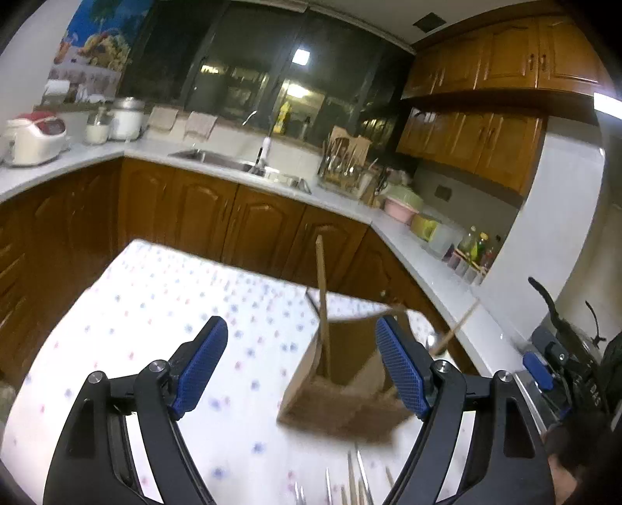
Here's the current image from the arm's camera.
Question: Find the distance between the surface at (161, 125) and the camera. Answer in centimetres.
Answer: 133.9 centimetres

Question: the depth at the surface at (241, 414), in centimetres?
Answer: 24.6 centimetres

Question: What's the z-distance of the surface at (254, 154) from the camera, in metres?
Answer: 1.528 metres

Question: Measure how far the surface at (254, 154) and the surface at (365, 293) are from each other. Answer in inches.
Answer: 45.3 inches

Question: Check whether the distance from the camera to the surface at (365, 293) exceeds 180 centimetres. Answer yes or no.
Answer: No

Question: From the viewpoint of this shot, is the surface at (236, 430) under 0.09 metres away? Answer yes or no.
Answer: No

